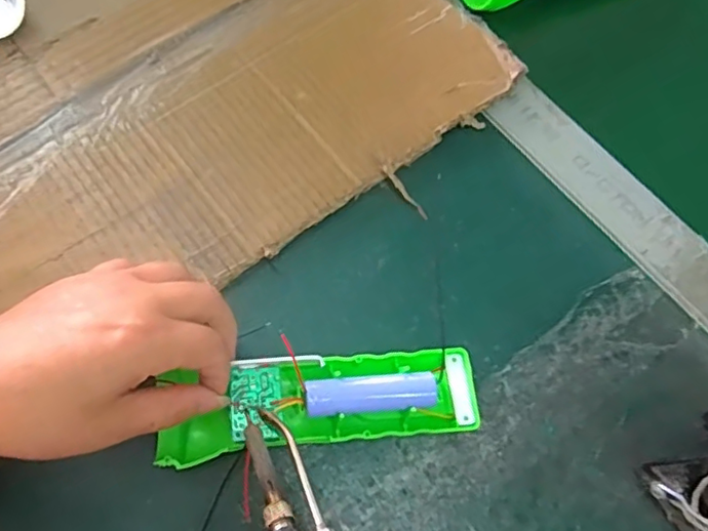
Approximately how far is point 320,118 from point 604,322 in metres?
0.205

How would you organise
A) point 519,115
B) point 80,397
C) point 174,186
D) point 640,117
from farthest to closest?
point 640,117, point 519,115, point 174,186, point 80,397

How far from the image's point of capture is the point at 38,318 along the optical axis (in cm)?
23.4

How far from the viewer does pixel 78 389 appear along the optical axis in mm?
220

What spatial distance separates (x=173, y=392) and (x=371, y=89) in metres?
0.229

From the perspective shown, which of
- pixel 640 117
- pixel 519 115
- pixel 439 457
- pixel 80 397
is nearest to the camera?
pixel 80 397

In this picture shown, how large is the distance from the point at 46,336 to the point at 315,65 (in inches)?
9.76

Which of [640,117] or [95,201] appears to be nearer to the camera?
[95,201]

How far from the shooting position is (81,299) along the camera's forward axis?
240 millimetres

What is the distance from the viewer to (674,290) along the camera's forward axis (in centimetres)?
36.3

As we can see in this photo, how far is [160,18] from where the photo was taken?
0.385 meters

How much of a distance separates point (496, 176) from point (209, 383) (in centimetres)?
21.7

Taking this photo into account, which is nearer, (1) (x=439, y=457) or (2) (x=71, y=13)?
(1) (x=439, y=457)

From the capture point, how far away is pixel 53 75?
0.363 metres

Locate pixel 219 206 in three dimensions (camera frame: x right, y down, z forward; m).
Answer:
(-0.079, -0.034, 0.346)

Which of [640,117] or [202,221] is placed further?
[640,117]

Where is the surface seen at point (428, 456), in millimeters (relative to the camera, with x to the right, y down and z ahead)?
(38, 99, 316)

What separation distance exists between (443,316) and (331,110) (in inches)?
5.77

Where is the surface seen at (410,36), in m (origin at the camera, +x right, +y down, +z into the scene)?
(0.037, -0.152, 0.406)

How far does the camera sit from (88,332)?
0.748 feet

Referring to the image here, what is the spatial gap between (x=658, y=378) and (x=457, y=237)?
5.18 inches

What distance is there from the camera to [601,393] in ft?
1.103

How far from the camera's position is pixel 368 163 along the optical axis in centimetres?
36.5
